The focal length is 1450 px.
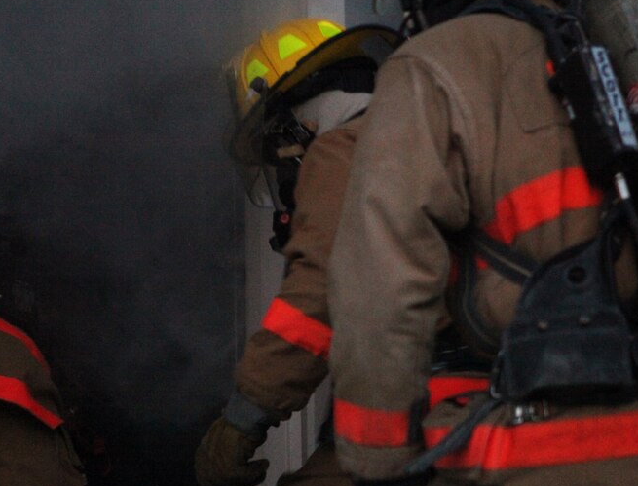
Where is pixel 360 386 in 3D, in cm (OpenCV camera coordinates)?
(7, 23, 235)

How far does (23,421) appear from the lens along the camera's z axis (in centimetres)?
419

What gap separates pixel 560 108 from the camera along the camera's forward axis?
2.44 meters

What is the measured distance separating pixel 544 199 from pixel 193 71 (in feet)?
10.5

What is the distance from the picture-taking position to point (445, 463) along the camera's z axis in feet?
7.73

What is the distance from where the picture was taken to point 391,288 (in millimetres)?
2317

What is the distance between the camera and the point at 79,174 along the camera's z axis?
573 centimetres

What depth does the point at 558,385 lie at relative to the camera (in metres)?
2.23

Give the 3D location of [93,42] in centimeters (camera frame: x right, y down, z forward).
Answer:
(-89, -79, 576)

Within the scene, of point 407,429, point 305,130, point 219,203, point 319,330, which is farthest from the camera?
point 219,203

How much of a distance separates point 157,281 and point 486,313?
10.8 ft

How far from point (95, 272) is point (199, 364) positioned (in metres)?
0.59

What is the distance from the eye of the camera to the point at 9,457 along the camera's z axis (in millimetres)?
4120

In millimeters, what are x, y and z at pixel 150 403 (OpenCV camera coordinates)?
(-640, 610, 5536)

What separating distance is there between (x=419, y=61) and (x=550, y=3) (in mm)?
433

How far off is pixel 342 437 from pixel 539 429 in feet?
1.09

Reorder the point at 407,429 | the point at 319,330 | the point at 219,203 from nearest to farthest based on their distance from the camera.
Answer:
1. the point at 407,429
2. the point at 319,330
3. the point at 219,203

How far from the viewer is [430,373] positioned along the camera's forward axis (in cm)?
248

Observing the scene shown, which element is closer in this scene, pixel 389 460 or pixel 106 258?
pixel 389 460

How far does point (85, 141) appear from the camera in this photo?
18.8 ft

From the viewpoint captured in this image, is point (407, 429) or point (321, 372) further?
point (321, 372)

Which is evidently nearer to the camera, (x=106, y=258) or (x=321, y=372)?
(x=321, y=372)

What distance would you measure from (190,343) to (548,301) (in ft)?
10.7
